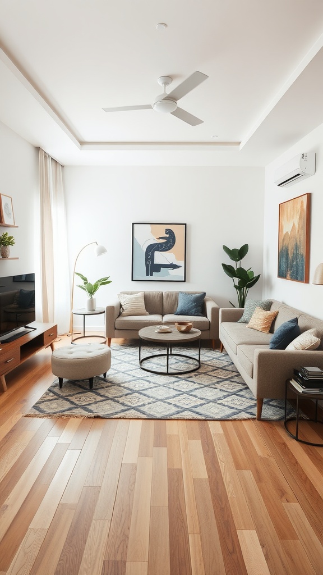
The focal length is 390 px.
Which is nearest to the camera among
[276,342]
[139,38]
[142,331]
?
[139,38]

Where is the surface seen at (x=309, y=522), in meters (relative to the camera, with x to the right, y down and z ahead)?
(0.75, 1.18, 1.95)

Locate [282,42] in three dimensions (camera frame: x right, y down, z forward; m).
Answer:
(0.88, -1.78, 2.81)

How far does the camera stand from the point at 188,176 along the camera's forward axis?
6.37m

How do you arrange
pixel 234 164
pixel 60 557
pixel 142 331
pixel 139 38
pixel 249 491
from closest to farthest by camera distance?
pixel 60 557 → pixel 249 491 → pixel 139 38 → pixel 142 331 → pixel 234 164

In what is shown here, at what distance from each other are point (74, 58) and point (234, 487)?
331cm

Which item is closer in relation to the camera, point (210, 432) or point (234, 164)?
point (210, 432)

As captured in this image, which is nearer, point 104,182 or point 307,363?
point 307,363

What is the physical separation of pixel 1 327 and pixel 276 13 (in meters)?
3.56

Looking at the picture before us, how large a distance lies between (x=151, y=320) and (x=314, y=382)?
3006mm

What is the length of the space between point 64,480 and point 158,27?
3.00 m

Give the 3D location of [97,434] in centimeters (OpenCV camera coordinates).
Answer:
(-47, 110, 288)

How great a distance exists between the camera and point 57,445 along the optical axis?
8.87ft

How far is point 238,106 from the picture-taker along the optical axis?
13.4 ft

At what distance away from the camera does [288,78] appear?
3.34m

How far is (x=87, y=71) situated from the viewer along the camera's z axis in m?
3.30

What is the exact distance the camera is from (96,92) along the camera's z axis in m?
3.75

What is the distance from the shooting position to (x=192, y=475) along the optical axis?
237cm

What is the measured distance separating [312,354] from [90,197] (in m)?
4.60

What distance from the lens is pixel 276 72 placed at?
3266 millimetres

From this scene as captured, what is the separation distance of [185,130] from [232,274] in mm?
2293

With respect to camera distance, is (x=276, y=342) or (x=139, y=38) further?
(x=276, y=342)

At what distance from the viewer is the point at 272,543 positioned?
1.79 metres
